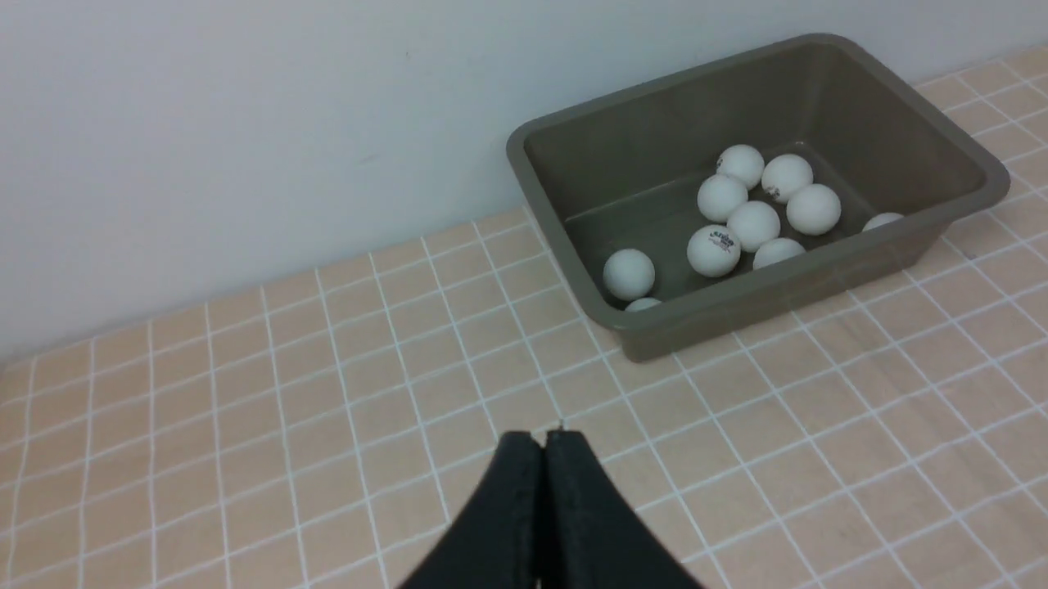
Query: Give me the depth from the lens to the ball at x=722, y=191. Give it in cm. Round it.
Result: 61 cm
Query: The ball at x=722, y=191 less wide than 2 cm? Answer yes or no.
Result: No
